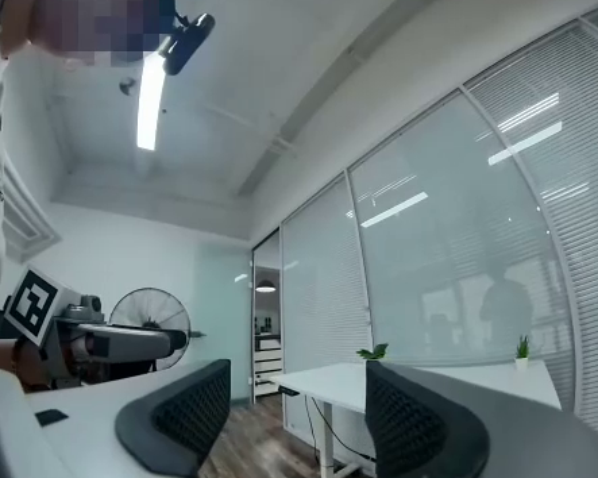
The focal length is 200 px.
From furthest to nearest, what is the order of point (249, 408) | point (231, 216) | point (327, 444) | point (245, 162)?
point (231, 216) > point (245, 162) > point (249, 408) > point (327, 444)

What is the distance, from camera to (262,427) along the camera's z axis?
1.552 m

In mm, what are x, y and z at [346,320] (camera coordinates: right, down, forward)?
(341, 578, 1365)

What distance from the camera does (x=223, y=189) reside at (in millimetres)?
3319

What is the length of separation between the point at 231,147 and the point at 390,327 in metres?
2.845

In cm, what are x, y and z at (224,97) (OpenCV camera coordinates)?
(-81.8, -160.8, 203.9)

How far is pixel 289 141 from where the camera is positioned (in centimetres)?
272.1

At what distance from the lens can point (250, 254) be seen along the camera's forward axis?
3.074 meters

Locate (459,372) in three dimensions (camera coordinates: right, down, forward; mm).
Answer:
(707, 556, 642)

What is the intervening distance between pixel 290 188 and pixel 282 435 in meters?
2.636

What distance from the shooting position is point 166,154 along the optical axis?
257.0 centimetres

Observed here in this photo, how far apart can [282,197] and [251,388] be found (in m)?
2.522

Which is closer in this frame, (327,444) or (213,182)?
(327,444)

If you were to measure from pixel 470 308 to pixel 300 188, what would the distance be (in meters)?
1.901

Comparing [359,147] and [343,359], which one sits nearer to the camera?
[343,359]

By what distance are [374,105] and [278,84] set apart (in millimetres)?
1066

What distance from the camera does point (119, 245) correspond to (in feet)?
6.814

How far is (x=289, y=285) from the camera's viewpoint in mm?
2049

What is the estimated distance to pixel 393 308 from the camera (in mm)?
1114

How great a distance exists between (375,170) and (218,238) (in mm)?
2315

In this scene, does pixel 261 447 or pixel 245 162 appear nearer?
pixel 261 447

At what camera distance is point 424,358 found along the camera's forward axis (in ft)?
2.871

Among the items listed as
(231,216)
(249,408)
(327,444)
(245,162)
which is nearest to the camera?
(327,444)
